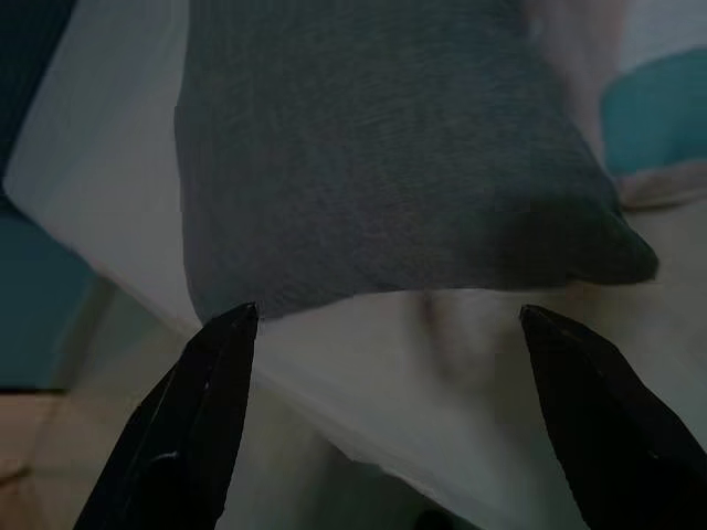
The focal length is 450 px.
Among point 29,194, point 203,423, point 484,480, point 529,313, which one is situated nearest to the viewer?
point 203,423

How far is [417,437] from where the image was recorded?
0.310 meters

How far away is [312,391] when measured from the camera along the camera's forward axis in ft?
1.167

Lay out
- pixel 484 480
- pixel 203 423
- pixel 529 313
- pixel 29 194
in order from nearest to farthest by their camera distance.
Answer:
pixel 203 423
pixel 529 313
pixel 484 480
pixel 29 194

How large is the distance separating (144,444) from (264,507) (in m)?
0.918

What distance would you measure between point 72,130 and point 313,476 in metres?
0.786

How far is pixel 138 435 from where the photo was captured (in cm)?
7.0

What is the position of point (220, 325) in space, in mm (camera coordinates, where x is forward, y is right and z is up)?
(97, -29, -14)

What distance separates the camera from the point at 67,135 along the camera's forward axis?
826 millimetres

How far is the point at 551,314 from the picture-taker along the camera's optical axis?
0.338 ft

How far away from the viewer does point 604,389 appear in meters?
0.078

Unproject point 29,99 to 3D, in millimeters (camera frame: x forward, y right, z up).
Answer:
(852, -619, 305)

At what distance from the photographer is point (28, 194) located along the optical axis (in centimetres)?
84.3

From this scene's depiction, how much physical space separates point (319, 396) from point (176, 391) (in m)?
0.289

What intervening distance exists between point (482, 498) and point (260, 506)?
2.334ft

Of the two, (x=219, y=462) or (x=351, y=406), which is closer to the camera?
(x=219, y=462)

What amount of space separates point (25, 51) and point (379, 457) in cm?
96.7

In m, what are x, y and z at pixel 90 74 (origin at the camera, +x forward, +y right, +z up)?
(0.830, -0.491, 0.345)

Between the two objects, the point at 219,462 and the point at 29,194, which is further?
the point at 29,194

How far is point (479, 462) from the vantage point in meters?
0.289

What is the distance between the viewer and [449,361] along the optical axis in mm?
302

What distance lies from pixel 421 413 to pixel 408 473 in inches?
1.65

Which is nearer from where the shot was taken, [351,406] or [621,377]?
[621,377]
